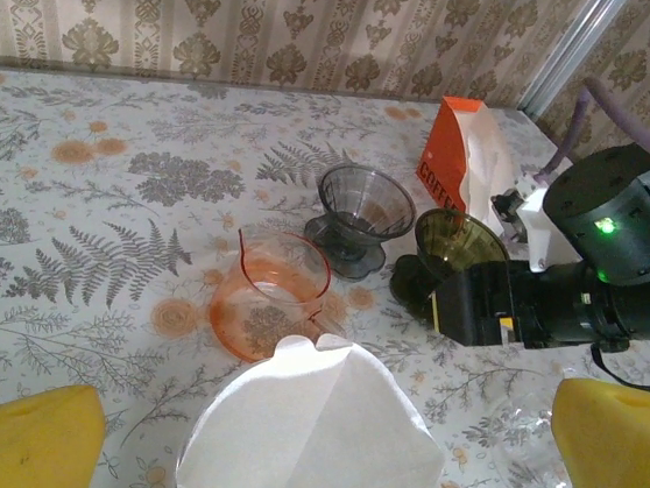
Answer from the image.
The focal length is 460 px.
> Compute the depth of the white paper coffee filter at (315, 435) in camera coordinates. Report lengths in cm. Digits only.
22.3
